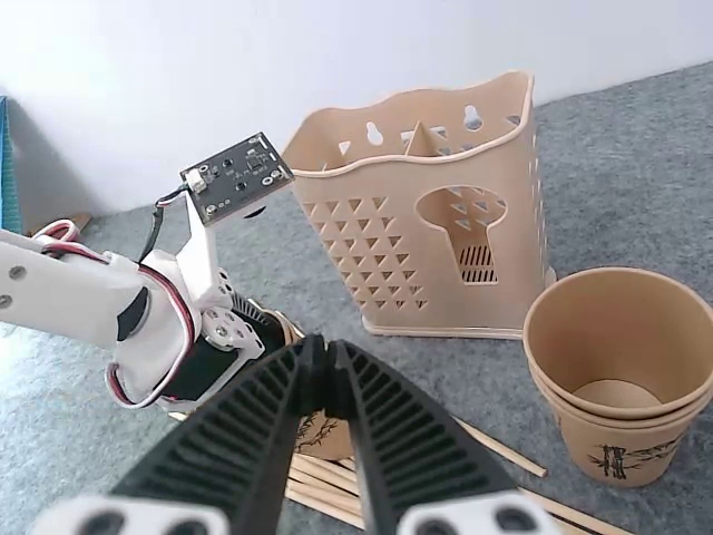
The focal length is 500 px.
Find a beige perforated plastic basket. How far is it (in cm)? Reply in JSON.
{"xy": [417, 184], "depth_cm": 27.1}
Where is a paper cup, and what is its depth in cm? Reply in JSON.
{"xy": [617, 339], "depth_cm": 26.3}
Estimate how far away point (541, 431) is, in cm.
29.6
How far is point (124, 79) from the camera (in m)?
0.582
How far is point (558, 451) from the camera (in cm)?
28.4
